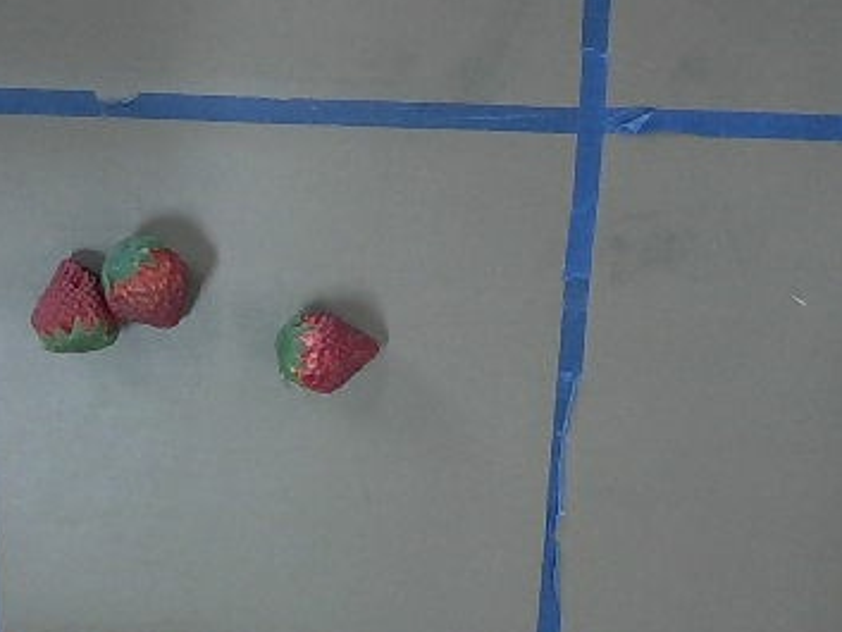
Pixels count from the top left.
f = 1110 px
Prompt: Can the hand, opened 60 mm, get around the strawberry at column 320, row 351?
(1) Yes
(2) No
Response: (1)

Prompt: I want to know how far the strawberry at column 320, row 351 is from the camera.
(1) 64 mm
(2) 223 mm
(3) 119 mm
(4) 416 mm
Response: (4)

